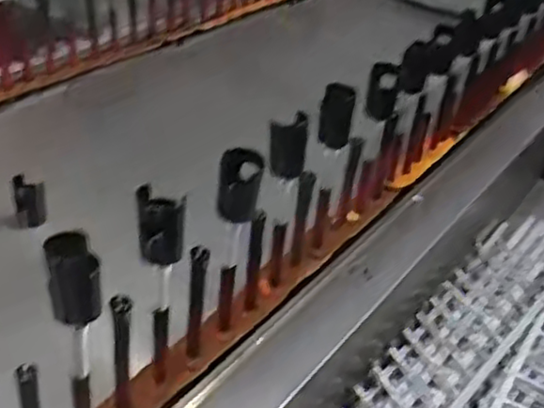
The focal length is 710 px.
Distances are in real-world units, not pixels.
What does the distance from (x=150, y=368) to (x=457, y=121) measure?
0.72 m

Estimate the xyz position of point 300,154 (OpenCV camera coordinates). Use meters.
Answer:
(0.030, -0.053, 0.762)

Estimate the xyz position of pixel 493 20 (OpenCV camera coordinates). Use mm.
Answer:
(341, -282, 1091)

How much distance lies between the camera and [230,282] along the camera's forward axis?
0.78 meters

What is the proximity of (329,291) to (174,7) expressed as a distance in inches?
33.04

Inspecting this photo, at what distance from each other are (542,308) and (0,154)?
84.7 cm

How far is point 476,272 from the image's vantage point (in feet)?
3.73

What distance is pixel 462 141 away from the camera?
3.922 ft

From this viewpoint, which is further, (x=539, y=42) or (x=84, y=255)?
(x=539, y=42)

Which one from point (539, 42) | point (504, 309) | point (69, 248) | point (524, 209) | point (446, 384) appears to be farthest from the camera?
point (524, 209)

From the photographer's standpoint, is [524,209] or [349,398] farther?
[524,209]

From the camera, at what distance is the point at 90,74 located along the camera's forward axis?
1.33 metres

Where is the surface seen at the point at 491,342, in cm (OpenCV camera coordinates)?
(30.7, 19.4, 99.2)

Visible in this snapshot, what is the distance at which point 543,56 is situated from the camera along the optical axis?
1.44 m

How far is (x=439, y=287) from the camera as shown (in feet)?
3.56

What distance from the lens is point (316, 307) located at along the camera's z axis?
0.91 metres

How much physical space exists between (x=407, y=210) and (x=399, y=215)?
0.03 m

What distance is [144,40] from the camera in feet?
4.64

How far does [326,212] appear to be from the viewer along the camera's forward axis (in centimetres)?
91.2

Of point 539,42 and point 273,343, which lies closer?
point 273,343

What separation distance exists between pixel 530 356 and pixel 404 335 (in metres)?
0.19

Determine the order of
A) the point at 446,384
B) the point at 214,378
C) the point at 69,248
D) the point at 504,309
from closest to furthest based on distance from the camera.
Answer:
the point at 69,248
the point at 214,378
the point at 446,384
the point at 504,309

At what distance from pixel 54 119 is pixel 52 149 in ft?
0.16
